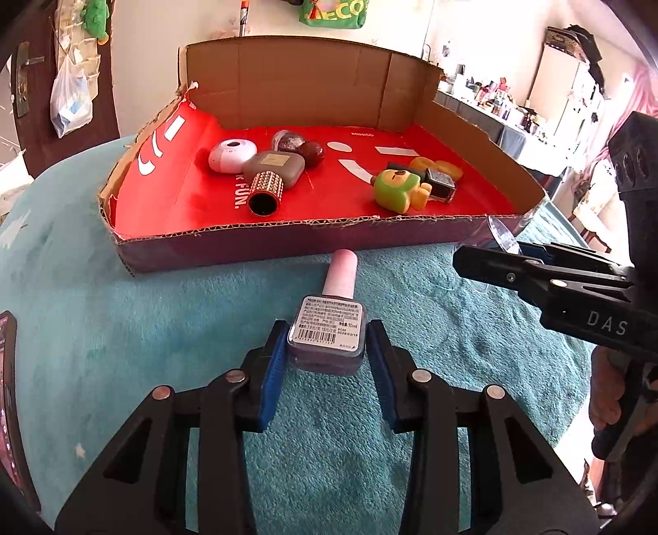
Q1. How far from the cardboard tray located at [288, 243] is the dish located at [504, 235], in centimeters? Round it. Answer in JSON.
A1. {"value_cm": 13}

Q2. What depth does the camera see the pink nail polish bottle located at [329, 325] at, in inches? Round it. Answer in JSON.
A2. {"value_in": 4}

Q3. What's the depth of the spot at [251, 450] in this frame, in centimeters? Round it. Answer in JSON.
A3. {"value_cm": 9}

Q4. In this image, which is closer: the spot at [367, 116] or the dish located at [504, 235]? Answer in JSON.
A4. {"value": "dish located at [504, 235]"}

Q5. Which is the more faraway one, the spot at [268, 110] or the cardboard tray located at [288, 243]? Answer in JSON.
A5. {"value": "spot at [268, 110]"}

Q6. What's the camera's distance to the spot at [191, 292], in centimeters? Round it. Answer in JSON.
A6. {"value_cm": 14}

